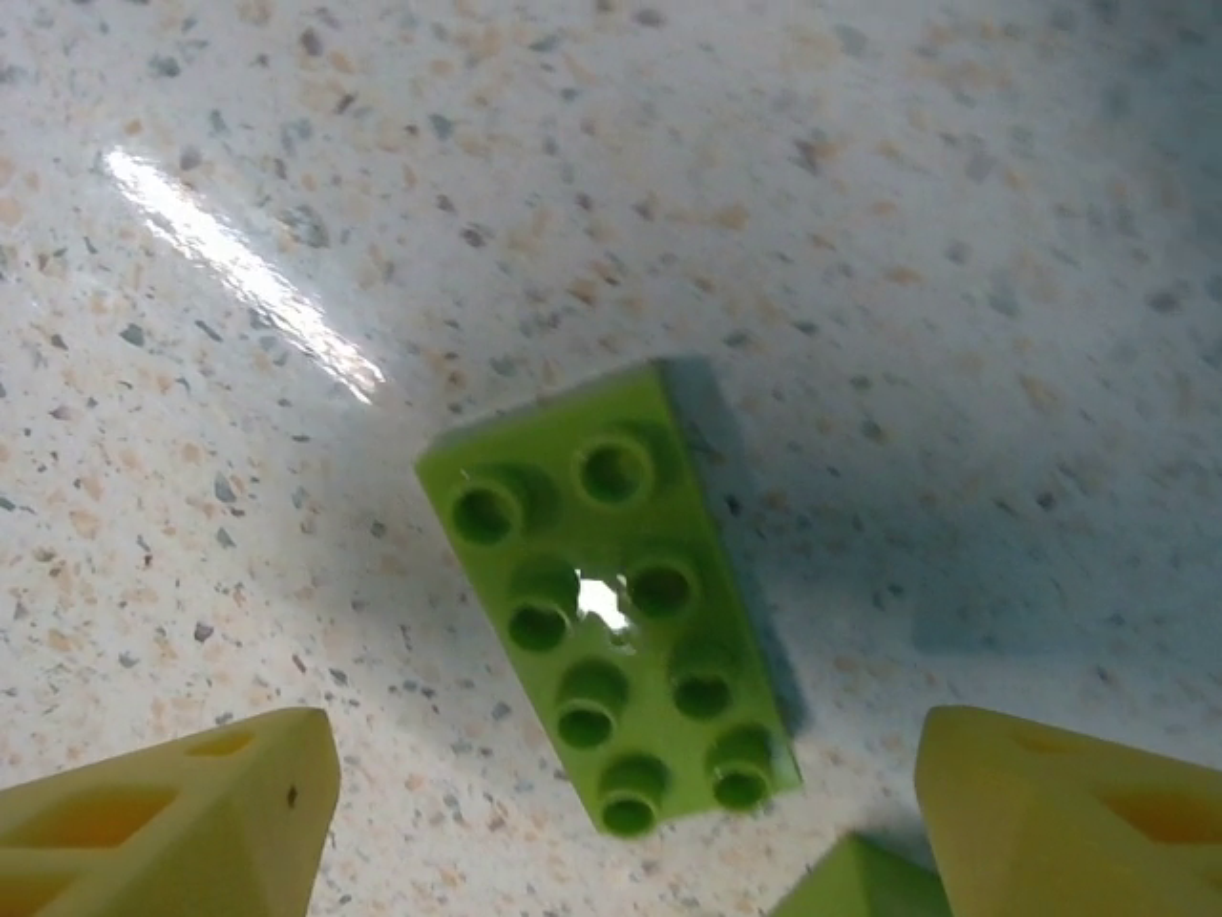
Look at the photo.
### how wide the lime green lego at pixel (566, 501) is? Tell me briefly.
About 30 millimeters across.

### What's the range from the camera to the lime green lego at pixel (566, 501)? Tell me briefly.
Estimated at 90 millimeters.

